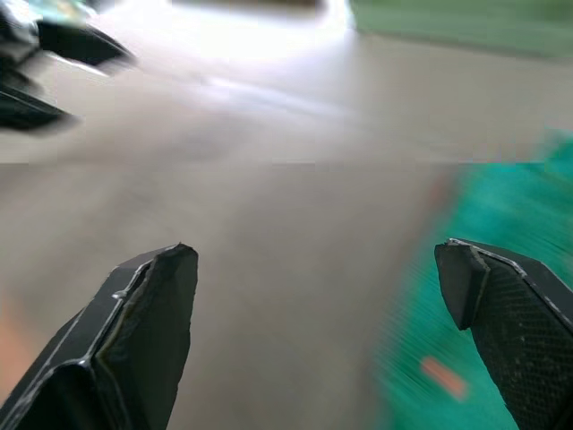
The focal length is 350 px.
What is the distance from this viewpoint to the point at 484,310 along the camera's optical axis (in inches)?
3.18

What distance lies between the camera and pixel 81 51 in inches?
10.41

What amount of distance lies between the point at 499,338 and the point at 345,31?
0.47 metres

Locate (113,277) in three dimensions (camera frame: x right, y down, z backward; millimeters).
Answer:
(-36, 13, -73)

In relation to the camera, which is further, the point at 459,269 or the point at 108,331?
the point at 459,269

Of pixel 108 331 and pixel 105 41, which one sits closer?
pixel 108 331

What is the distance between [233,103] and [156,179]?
0.411 ft

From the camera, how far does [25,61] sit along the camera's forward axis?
0.837ft

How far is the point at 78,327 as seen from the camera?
61 millimetres

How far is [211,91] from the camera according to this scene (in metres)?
0.40

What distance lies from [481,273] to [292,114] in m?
0.29

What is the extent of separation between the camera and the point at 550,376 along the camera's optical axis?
0.198ft

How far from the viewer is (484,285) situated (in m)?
0.08

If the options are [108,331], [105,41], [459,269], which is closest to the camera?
[108,331]

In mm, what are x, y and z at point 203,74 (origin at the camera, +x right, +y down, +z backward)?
(-103, -173, -435)

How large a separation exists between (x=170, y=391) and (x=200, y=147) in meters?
0.29

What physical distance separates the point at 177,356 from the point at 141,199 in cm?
24.6

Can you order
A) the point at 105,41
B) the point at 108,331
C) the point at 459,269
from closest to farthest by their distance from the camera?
the point at 108,331 < the point at 459,269 < the point at 105,41

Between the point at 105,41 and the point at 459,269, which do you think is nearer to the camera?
the point at 459,269

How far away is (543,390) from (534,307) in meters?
0.01

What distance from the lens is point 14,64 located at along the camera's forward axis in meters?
0.25

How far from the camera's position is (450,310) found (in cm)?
9.3

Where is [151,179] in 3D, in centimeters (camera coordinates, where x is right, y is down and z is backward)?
(-12.1, -3.1, -31.5)
